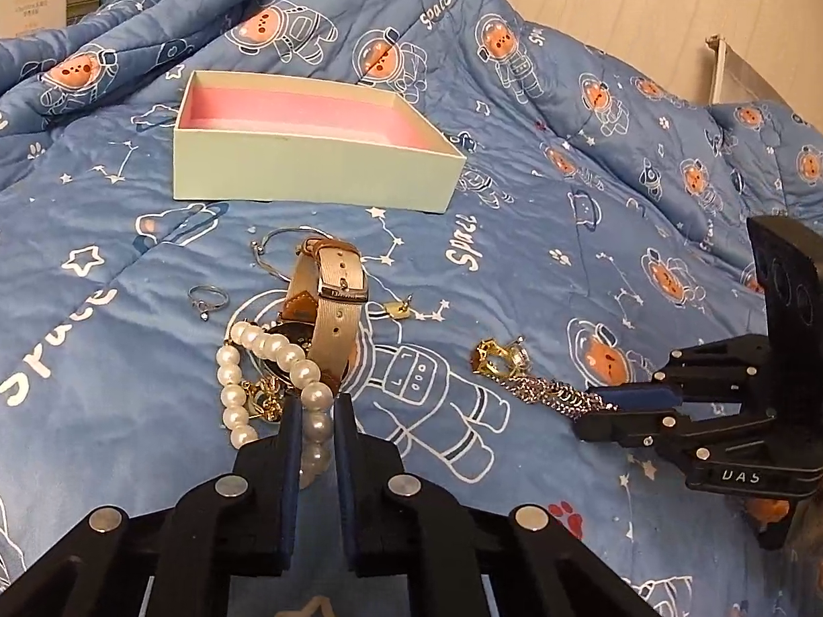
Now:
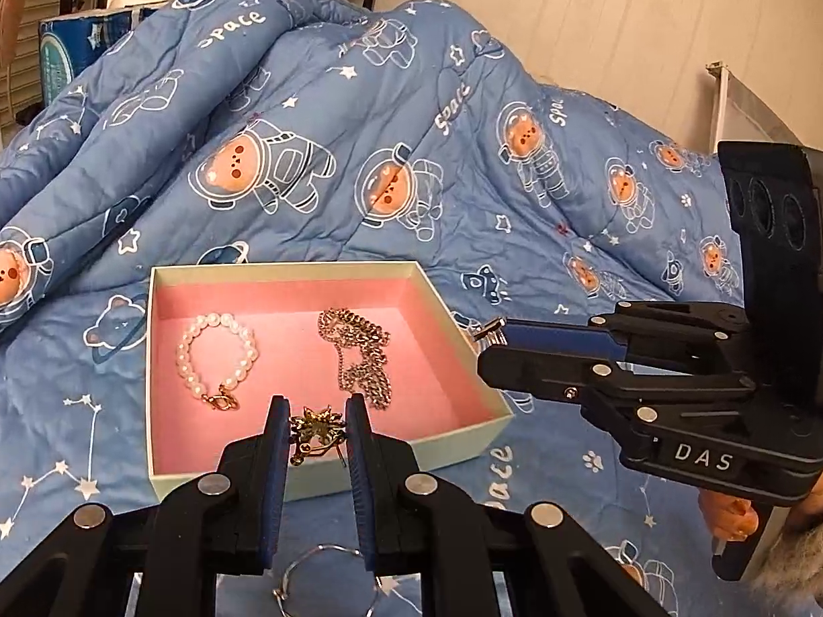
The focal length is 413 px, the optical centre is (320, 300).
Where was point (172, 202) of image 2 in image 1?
[211, 49]
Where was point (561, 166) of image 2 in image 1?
[535, 70]
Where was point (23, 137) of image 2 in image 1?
[95, 12]
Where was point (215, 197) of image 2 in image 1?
[245, 44]
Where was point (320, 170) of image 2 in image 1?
[325, 35]
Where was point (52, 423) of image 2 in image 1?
[96, 150]
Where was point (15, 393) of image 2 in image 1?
[69, 141]
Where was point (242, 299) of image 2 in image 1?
[258, 107]
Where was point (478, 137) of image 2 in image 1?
[460, 39]
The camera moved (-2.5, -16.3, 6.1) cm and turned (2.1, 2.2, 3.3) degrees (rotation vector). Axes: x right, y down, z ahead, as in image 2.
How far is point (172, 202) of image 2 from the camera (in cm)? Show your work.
Match in image 1: (211, 49)
Lens distortion: too large to triangulate
Estimated depth ≈ 29.6 cm
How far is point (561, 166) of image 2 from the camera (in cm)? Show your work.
Match in image 1: (535, 70)
Lens distortion: too large to triangulate
Estimated depth ≈ 42.0 cm
